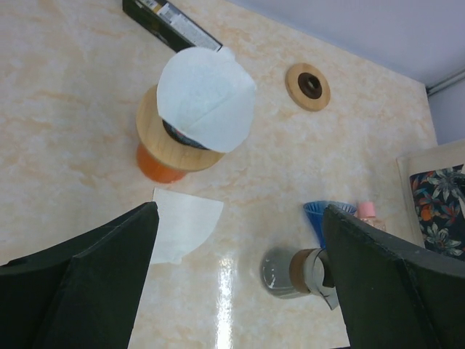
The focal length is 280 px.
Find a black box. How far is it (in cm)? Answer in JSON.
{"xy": [160, 17], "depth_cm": 49.5}
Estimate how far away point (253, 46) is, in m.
0.62
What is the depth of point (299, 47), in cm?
69.0
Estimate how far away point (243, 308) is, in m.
0.46
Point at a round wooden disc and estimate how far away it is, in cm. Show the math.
Position in the image: (179, 156)
Edges: (139, 106), (202, 169)
Apparent size = √((202 − 139)² + (169 − 106)²) = 89 px
True size ≈ 10.3 cm
Distance from the camera = focal length × true size ÷ apparent size = 280 × 10.3 ÷ 89 = 32.4 cm
